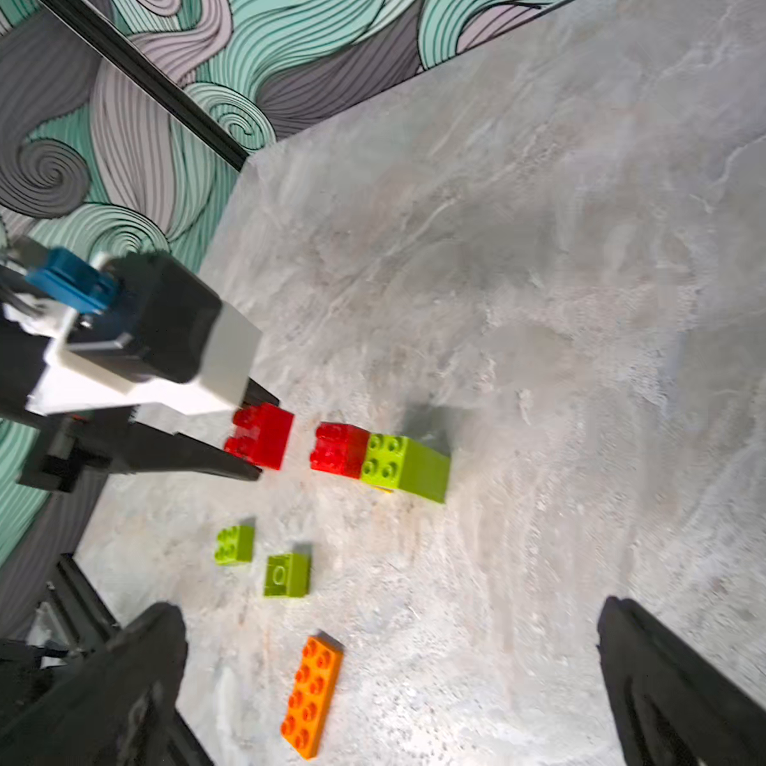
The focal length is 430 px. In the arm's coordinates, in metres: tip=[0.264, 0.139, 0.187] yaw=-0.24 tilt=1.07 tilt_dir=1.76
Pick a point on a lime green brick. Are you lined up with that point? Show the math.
Lime green brick: pixel (232, 551)
Going straight down, the gripper lands at: (594, 618)
Error right in the image ≈ -0.301 m
Error up in the image ≈ 0.046 m
Image right, in the arm's axes = (cos(yaw), sin(yaw)) = (cos(-0.24), sin(-0.24)) = (0.971, -0.238)
Image up, in the arm's axes = (-sin(yaw), cos(yaw)) = (0.238, 0.971)
Move = error right * image right + error up * image up = -0.301 * (0.971, -0.238) + 0.046 * (0.238, 0.971) = (-0.281, 0.116) m
Goal = tip + move = (0.264, 0.139) + (-0.281, 0.116) = (-0.017, 0.255) m
Length of the move = sqrt((-0.281)^2 + 0.116^2) = 0.304 m
Lined up (within 0.02 m)? 0.304 >= 0.02, so no
